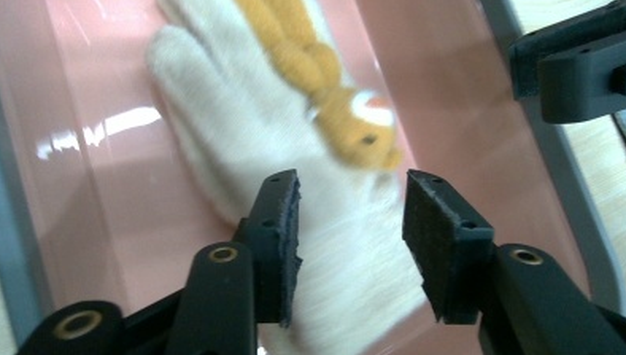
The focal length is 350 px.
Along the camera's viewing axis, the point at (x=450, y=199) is 83 mm out.
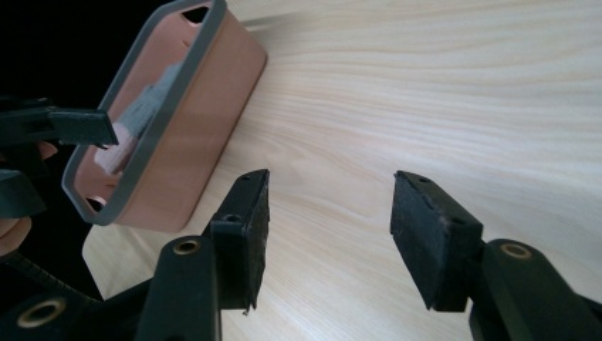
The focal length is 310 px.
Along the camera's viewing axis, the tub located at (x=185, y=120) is 310 mm out.
